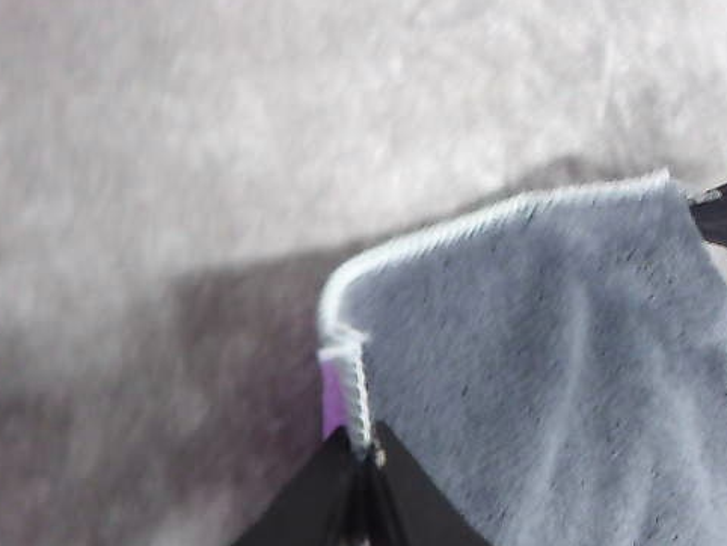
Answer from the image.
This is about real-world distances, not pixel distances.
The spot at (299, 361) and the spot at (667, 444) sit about 6 inches from each other.
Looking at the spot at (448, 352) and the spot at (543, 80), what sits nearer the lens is the spot at (448, 352).
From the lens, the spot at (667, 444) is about 10 inches away.
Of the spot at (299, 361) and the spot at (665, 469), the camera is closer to the spot at (299, 361).
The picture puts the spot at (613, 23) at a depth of 12 inches.
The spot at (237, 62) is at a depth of 6 inches.
